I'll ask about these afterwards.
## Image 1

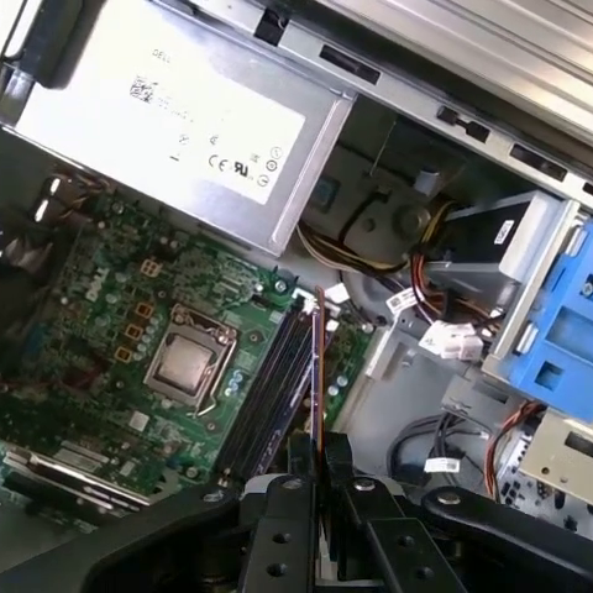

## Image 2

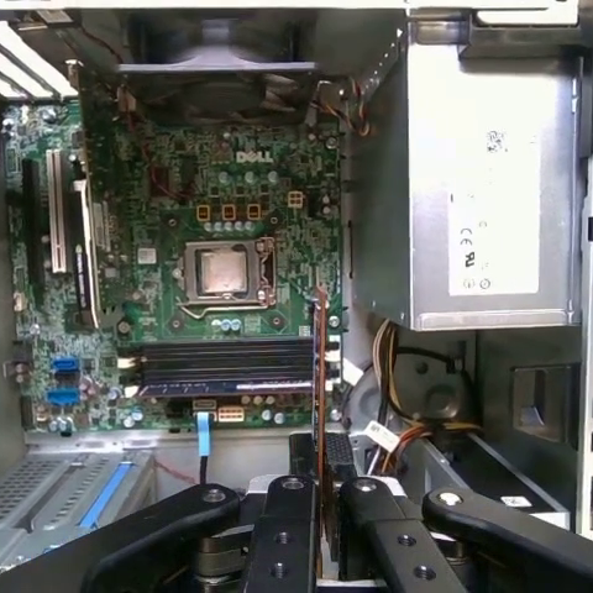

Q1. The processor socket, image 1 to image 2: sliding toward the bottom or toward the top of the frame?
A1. toward the top

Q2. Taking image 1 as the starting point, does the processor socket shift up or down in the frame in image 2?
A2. up

